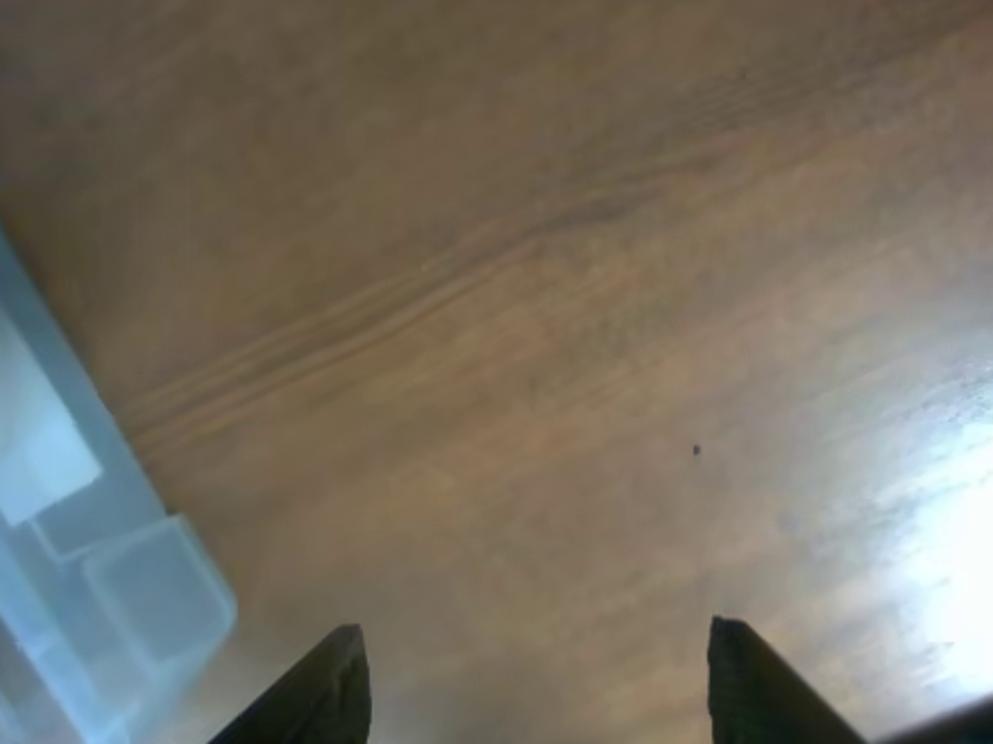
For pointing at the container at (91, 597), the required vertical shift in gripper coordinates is down.
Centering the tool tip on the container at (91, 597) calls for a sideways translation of 249 mm left.
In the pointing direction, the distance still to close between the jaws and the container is 260 mm.
